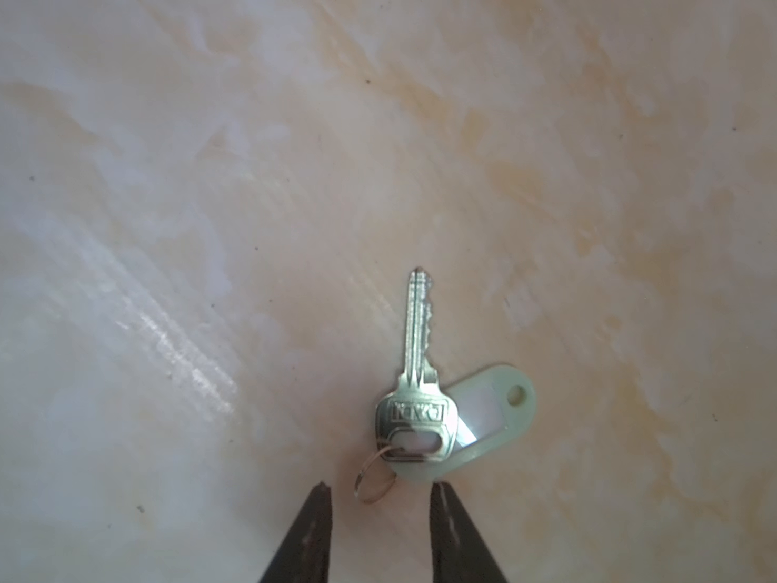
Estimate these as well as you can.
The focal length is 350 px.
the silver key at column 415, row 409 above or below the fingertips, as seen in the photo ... above
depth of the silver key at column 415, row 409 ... 11 centimeters
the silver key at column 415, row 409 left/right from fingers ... 1 centimeter to the right
